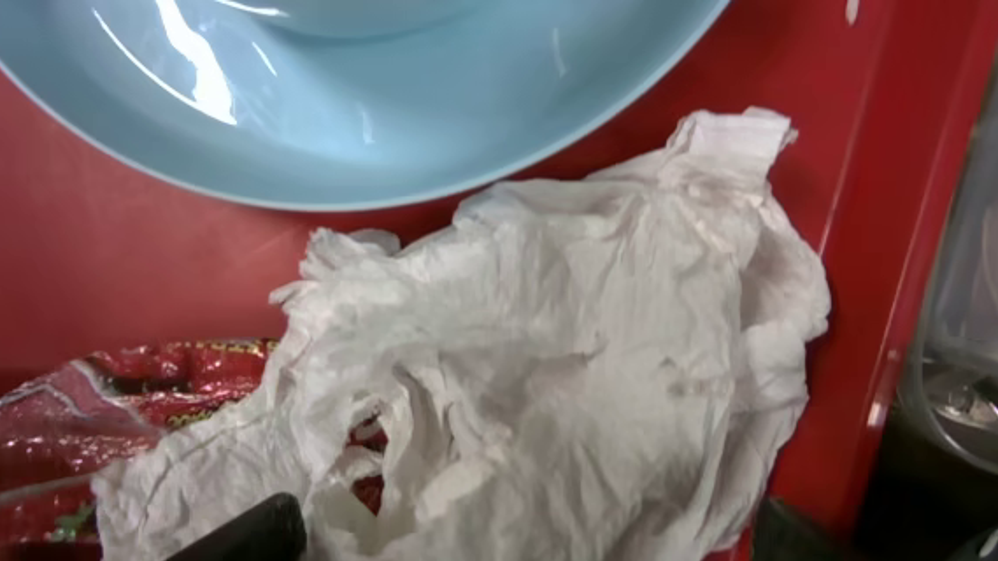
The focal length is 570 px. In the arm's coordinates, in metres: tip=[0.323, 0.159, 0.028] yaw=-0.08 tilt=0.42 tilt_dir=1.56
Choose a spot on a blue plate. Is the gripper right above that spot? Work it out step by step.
Blue plate: pixel (279, 120)
Where the gripper would land: (524, 522)
Error right in the image ≈ -0.056 m
Error up in the image ≈ 0.078 m
Image right, in the arm's axes = (cos(yaw), sin(yaw)) = (cos(-0.08), sin(-0.08)) = (0.997, -0.080)
Image up, in the arm's axes = (-sin(yaw), cos(yaw)) = (0.080, 0.997)
Move = error right · image right + error up · image up = -0.056 · (0.997, -0.080) + 0.078 · (0.080, 0.997) = (-0.050, 0.082) m
New position = tip + move = (0.323, 0.159) + (-0.050, 0.082) = (0.273, 0.241) m
Distance to move = √((-0.050)² + 0.082²) = 0.096 m
Lined up (within 0.02 m)? 0.096 ≥ 0.02, so no
